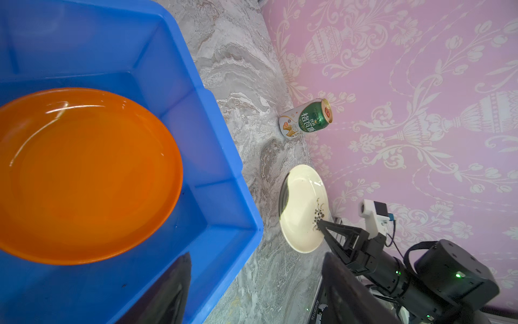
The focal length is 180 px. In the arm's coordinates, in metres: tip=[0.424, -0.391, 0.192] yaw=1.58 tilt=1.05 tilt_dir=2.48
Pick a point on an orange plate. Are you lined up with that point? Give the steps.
Orange plate: pixel (92, 172)
Going straight down, the gripper lands at: (143, 239)
Gap right in the image ≈ -0.056 m
Gap up in the image ≈ 0.061 m
Image right, in the arm's axes = (cos(yaw), sin(yaw)) = (cos(1.58), sin(1.58)) = (-0.009, 1.000)
Image up, in the arm's axes = (-sin(yaw), cos(yaw)) = (-1.000, -0.009)
Move = gap right · image right + gap up · image up = -0.056 · (-0.009, 1.000) + 0.061 · (-1.000, -0.009) = (-0.060, -0.057) m
Target = tip + move = (0.424, -0.391) + (-0.060, -0.057) = (0.364, -0.448) m
Distance to move = √((-0.060)² + (-0.057)²) = 0.083 m
Lined up (within 0.02 m)? 0.083 ≥ 0.02, so no
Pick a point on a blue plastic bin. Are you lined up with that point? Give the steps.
Blue plastic bin: pixel (110, 45)
Going straight down, the gripper lands at: (143, 239)
Gap right in the image ≈ -0.068 m
Gap up in the image ≈ 0.164 m
Image right, in the arm's axes = (cos(yaw), sin(yaw)) = (cos(1.58), sin(1.58)) = (-0.009, 1.000)
Image up, in the arm's axes = (-sin(yaw), cos(yaw)) = (-1.000, -0.009)
Move = gap right · image right + gap up · image up = -0.068 · (-0.009, 1.000) + 0.164 · (-1.000, -0.009) = (-0.163, -0.069) m
Target = tip + move = (0.424, -0.391) + (-0.163, -0.069) = (0.261, -0.460) m
Distance to move = √((-0.163)² + (-0.069)²) = 0.177 m
Lined up (within 0.02 m)? 0.177 ≥ 0.02, so no
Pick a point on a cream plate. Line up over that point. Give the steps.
Cream plate: pixel (303, 199)
Going straight down, the gripper lands at: (143, 239)
Gap right in the image ≈ 0.262 m
Gap up in the image ≈ 0.052 m
Image right, in the arm's axes = (cos(yaw), sin(yaw)) = (cos(1.58), sin(1.58)) = (-0.009, 1.000)
Image up, in the arm's axes = (-sin(yaw), cos(yaw)) = (-1.000, -0.009)
Move = gap right · image right + gap up · image up = 0.262 · (-0.009, 1.000) + 0.052 · (-1.000, -0.009) = (-0.054, 0.262) m
Target = tip + move = (0.424, -0.391) + (-0.054, 0.262) = (0.370, -0.129) m
Distance to move = √((-0.054)² + 0.262²) = 0.268 m
Lined up already (within 0.02 m)? 0.268 ≥ 0.02, so no
